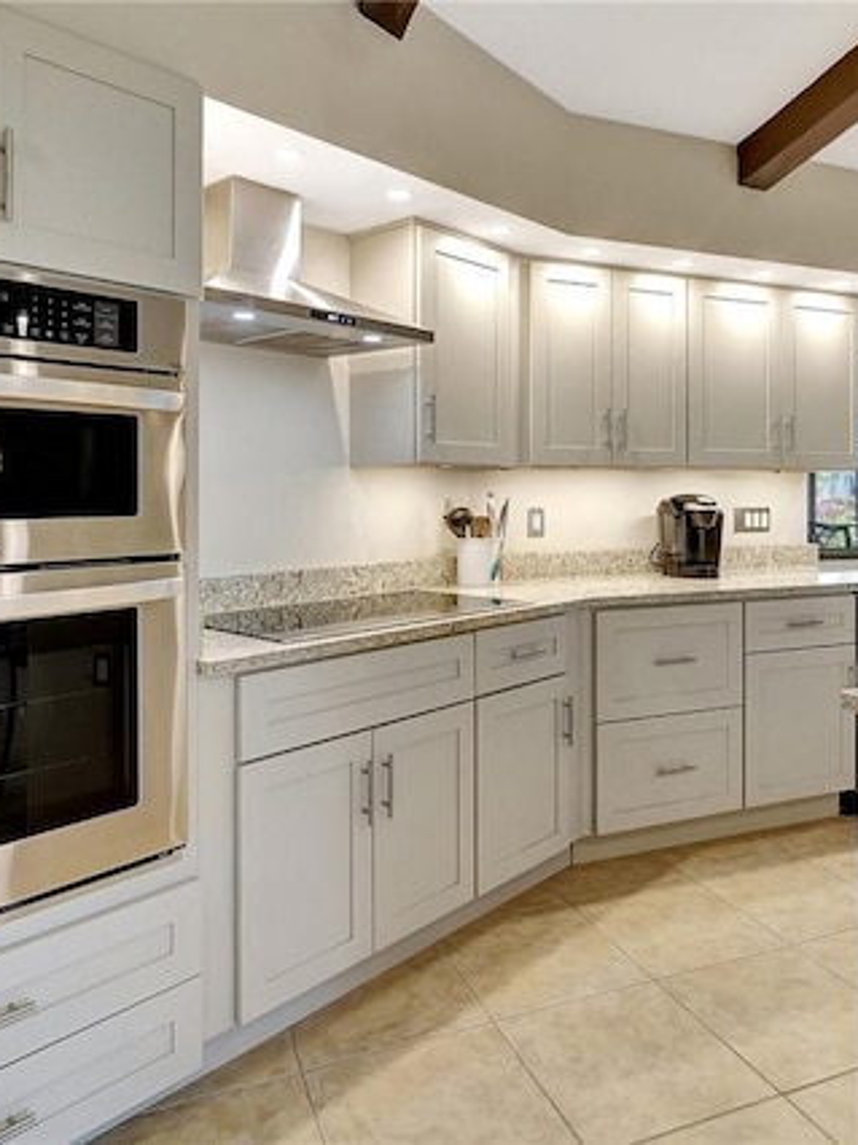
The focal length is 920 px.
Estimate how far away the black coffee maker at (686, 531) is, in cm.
378.7
